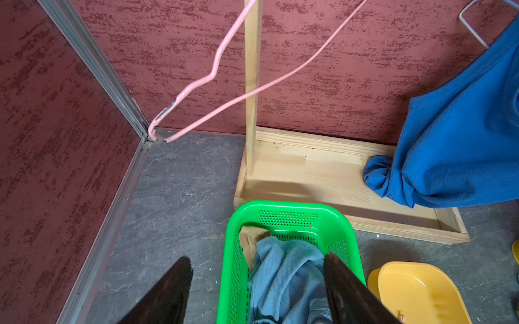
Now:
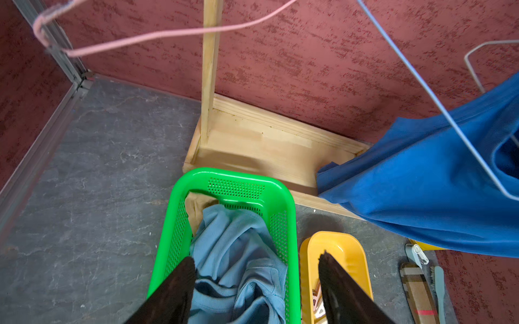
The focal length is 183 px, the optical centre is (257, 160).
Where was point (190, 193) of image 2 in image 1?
[243, 228]
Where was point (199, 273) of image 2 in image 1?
[260, 312]
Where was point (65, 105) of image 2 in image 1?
[136, 157]
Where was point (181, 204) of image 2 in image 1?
[236, 239]
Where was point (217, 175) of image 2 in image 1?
[267, 206]
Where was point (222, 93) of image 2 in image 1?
[261, 125]
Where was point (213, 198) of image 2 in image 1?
[265, 230]
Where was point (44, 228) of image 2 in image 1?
[127, 267]
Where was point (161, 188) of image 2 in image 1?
[216, 223]
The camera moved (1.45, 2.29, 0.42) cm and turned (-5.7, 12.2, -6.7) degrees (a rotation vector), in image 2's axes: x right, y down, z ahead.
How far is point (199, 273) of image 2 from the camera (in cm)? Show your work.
Match in image 1: (260, 312)
Lens distortion: small, but non-square pixels can throw off triangulation
Depth by eye ≈ 35.8 cm
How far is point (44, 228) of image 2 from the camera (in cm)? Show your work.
Match in image 1: (127, 267)
Lens distortion: small, but non-square pixels can throw off triangulation
Depth by eye ≈ 35.4 cm
